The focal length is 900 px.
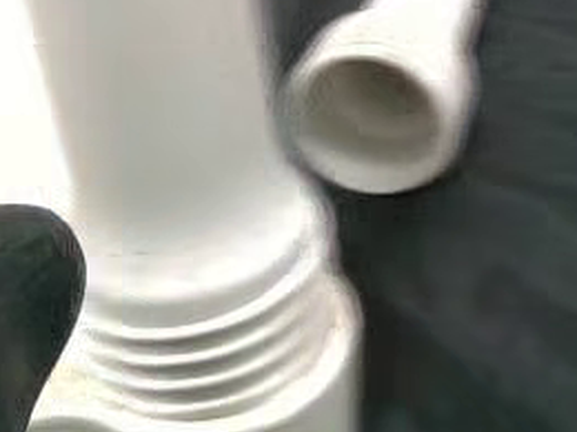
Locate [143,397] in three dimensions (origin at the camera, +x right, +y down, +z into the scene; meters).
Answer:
(-0.027, 0.034, 0.169)

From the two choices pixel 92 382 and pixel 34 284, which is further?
pixel 92 382

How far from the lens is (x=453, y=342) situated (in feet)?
0.713

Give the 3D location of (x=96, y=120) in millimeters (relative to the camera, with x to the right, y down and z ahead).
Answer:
(-33, -16, 150)

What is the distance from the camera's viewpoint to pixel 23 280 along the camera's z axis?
8.6 cm

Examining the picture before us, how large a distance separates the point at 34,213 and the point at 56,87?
61 mm

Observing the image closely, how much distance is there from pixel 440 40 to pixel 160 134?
145 mm

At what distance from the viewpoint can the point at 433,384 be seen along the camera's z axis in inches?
8.20

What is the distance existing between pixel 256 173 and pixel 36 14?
49mm

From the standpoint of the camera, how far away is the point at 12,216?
9.2 centimetres

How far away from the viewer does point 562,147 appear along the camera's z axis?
27.6 cm

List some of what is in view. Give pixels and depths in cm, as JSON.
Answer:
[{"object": "loose leg", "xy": [409, 49], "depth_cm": 24.8}, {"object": "upright leg", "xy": [134, 40], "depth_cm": 14.0}]

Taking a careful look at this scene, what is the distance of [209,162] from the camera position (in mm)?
157

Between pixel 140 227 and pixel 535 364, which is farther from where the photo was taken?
pixel 535 364

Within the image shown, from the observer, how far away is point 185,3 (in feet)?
0.455

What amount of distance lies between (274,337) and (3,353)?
0.311 feet

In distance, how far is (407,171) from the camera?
0.860 ft
